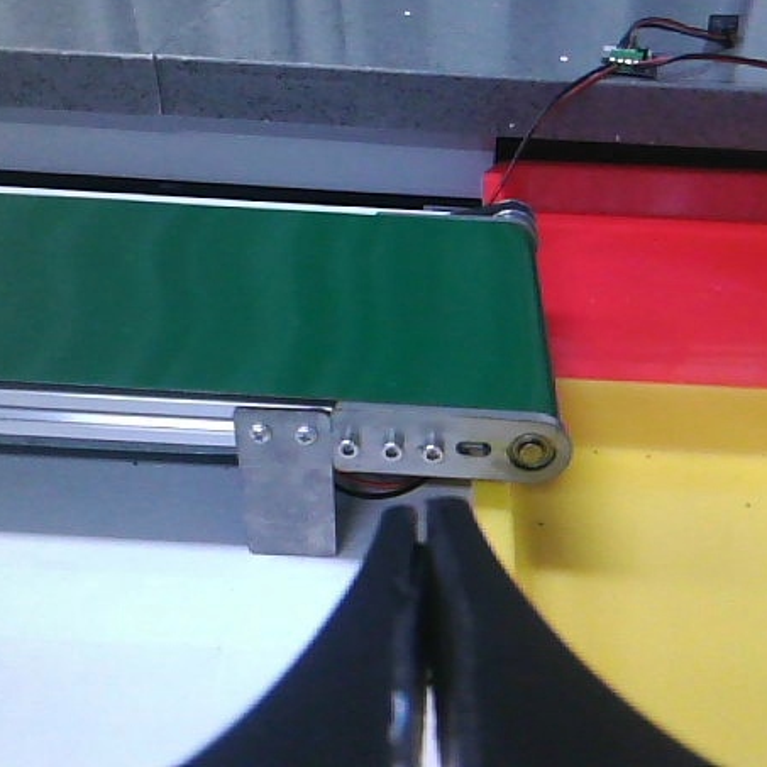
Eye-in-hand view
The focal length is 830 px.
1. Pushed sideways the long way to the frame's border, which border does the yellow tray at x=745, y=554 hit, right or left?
left
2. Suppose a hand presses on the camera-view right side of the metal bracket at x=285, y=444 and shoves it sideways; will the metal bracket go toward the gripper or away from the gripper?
away from the gripper
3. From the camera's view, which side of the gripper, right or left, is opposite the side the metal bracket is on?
right
